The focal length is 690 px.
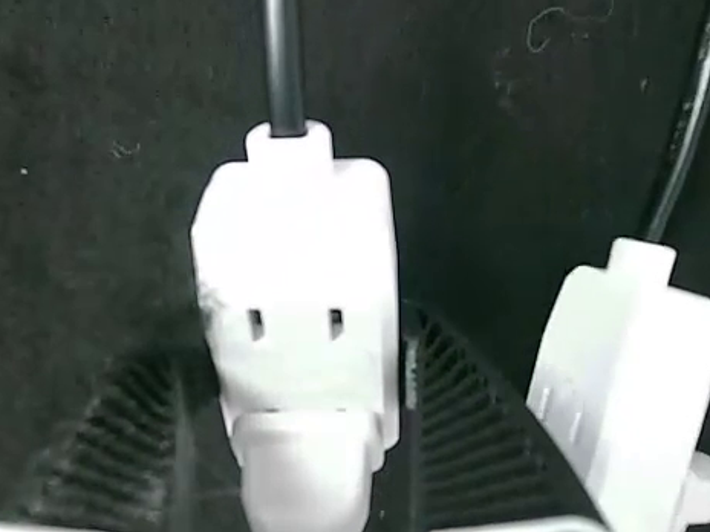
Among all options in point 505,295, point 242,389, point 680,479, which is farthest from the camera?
point 505,295

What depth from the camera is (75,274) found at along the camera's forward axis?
0.15m

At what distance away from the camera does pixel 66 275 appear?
0.15 meters

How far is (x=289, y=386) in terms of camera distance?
0.11m

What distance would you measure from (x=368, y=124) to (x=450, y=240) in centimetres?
3.1

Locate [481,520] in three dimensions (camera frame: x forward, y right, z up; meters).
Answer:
(0.085, 0.015, -0.030)

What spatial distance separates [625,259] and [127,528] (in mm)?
99

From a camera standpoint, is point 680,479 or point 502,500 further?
point 680,479

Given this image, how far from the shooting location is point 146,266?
147 mm

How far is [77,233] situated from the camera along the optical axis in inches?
5.72

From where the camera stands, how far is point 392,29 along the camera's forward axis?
14.4 centimetres

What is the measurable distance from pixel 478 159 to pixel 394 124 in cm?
2.0

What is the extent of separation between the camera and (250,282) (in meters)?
0.10

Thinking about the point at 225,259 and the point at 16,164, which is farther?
the point at 16,164

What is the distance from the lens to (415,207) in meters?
0.15

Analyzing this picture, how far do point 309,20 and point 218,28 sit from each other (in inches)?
0.75

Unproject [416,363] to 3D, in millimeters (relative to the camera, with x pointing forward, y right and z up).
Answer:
(115, 10, -16)
